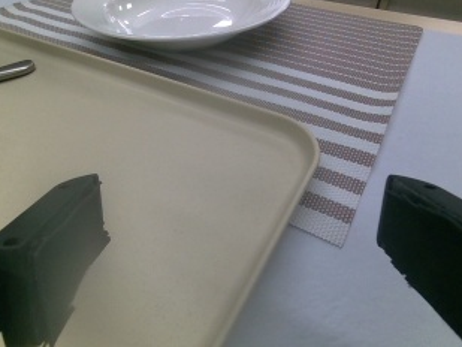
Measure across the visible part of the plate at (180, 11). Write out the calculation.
Actual span ≈ 16.9 cm
Edge pixels: (75, 18), (272, 18)
Span in pixels = 272 - 75 = 197 px
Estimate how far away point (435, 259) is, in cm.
7.7
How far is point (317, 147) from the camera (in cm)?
18.6
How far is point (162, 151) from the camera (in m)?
0.201
